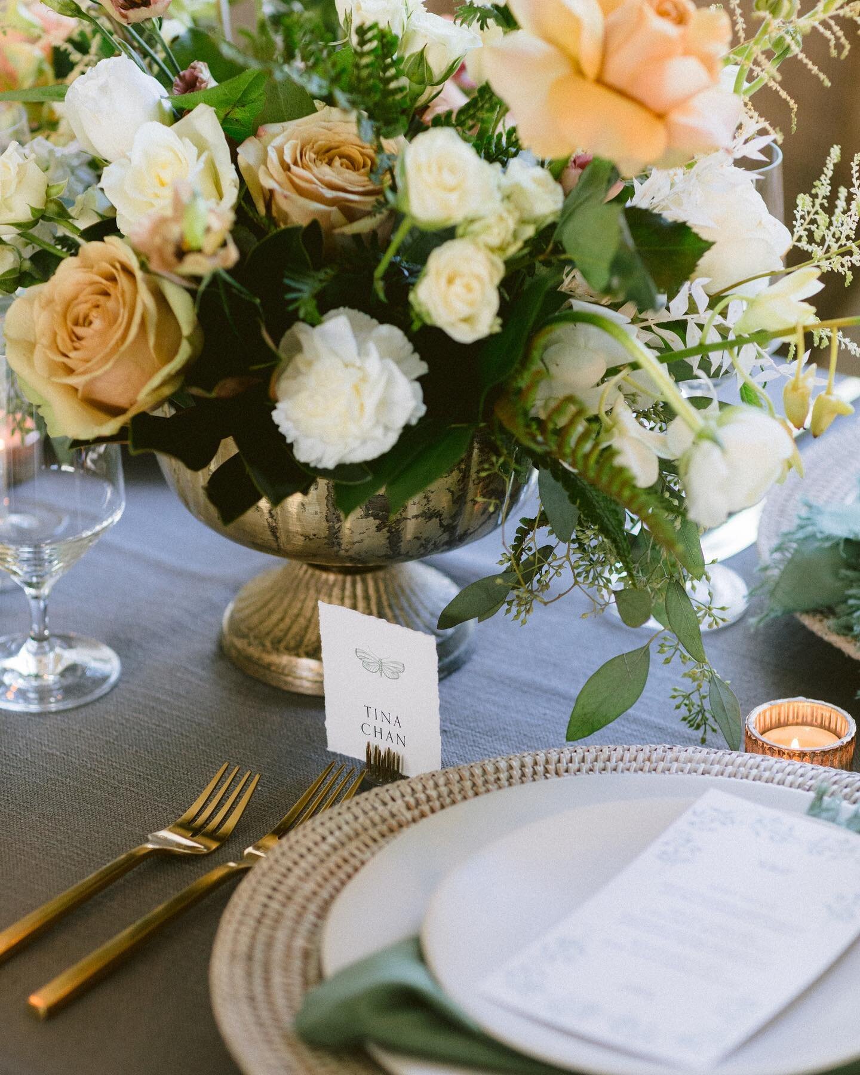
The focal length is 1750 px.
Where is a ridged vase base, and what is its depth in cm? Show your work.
Location: (295, 618)
Opposite edges: (221, 633), (456, 592)
Apparent span = √((456 − 221)² + (633 − 592)²) = 239 px
Real span ≈ 13.1 cm
Distance from the camera = focal length × real span ÷ apparent span = 1750 × 13.1 ÷ 239 = 95.9 cm
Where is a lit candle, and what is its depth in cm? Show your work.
Location: (801, 736)
Opposite edges: (761, 734), (838, 739)
Apparent span = √((838 − 761)² + (739 − 734)²) = 77 px
Real span ≈ 3.8 cm
Distance from the camera = focal length × real span ÷ apparent span = 1750 × 3.8 ÷ 77 = 86.4 cm
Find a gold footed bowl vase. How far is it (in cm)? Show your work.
Location: (346, 564)
Opposite edges: (227, 608), (521, 499)
Apparent span = √((521 − 227)² + (608 − 499)²) = 314 px
Real span ≈ 16.2 cm
Distance from the camera = focal length × real span ÷ apparent span = 1750 × 16.2 ÷ 314 = 90.3 cm
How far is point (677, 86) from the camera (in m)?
0.667
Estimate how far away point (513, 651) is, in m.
0.981
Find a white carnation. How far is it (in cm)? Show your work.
Location: (346, 388)
Opposite edges: (299, 459), (389, 326)
Apparent span = √((389 − 299)² + (459 − 326)²) = 161 px
Real span ≈ 6.7 cm
Distance from the camera = focal length × real span ÷ apparent span = 1750 × 6.7 ÷ 161 = 72.8 cm
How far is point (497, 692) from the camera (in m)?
0.941
